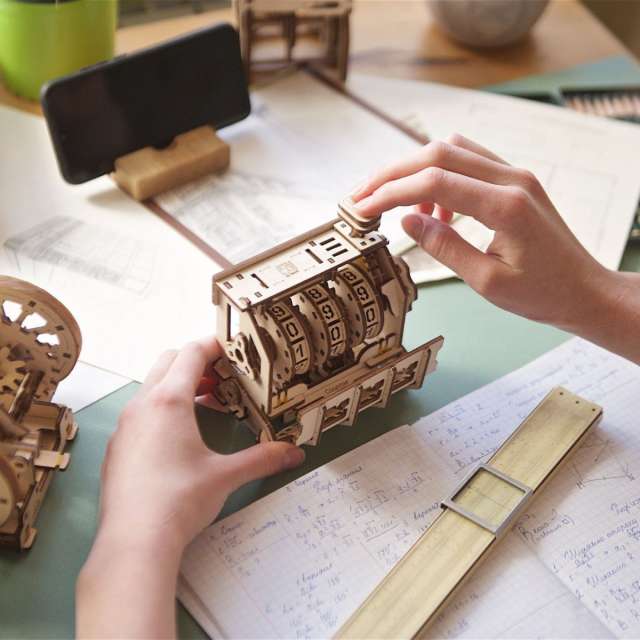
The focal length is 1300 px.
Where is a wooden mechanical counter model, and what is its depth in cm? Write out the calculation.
Position in the image: (317, 332)
Edge pixels: (247, 422), (387, 242)
Size in the image = sqrt((387 - 247)^2 + (422 - 242)^2) = 228 px
True size ≈ 13.2 cm
Distance = focal length * true size / size in the image = 1300 * 13.2 / 228 = 75.3 cm
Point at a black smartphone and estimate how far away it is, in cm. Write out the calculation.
Position in the image: (145, 100)
Edge pixels: (51, 138), (241, 60)
Size in the image = sqrt((241 - 51)^2 + (138 - 60)^2) = 205 px
True size ≈ 14.3 cm
Distance = focal length * true size / size in the image = 1300 * 14.3 / 205 = 90.7 cm
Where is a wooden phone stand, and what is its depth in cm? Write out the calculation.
Position in the image: (171, 163)
Edge pixels: (116, 182), (227, 144)
Size in the image = sqrt((227 - 116)^2 + (182 - 144)^2) = 117 px
True size ≈ 8.4 cm
Distance = focal length * true size / size in the image = 1300 * 8.4 / 117 = 93.3 cm
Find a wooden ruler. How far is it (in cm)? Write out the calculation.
Position in the image: (473, 521)
Edge pixels: (369, 637), (583, 399)
Size in the image = sqrt((583 - 369)^2 + (637 - 399)^2) = 320 px
True size ≈ 18.1 cm
Distance = focal length * true size / size in the image = 1300 * 18.1 / 320 = 73.5 cm
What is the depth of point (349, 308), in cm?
75.5
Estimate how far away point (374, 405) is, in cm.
79.1
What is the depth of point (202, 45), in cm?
91.9
